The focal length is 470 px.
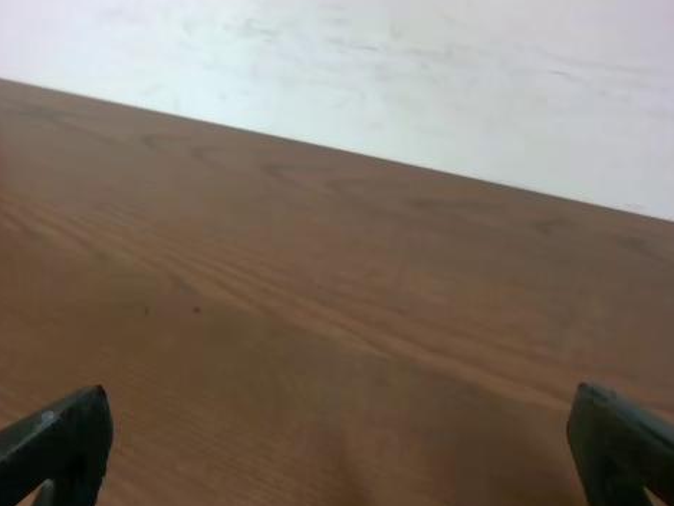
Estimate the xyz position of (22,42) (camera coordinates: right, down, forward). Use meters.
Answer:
(-0.529, -0.354, 0.774)

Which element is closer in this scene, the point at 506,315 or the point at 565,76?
the point at 506,315

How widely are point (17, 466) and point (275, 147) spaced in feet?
1.954

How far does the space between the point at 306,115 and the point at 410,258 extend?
0.289 metres

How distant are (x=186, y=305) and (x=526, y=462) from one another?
26.1 cm

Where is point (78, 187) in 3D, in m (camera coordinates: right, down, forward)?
(-0.288, -0.073, 0.516)

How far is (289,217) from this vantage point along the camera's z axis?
48.5 centimetres

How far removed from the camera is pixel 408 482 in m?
0.257

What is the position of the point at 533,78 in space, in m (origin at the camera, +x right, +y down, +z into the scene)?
(0.211, -0.187, 0.497)

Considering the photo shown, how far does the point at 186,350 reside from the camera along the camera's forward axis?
328mm

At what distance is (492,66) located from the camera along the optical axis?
1.663ft

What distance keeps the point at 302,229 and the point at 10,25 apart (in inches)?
27.07

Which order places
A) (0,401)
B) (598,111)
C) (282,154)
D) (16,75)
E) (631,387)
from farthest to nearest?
(16,75), (282,154), (598,111), (631,387), (0,401)

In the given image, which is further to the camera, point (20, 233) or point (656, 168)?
point (656, 168)

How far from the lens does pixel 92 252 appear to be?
0.418 m

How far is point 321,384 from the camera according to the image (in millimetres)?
309

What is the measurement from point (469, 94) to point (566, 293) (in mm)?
255

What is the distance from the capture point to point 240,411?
0.288m

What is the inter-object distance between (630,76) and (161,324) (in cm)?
49.6

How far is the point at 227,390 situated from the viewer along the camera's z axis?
301 millimetres

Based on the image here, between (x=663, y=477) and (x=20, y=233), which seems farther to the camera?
(x=20, y=233)

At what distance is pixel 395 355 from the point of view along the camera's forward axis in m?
0.335

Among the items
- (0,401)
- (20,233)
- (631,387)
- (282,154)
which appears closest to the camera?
(0,401)
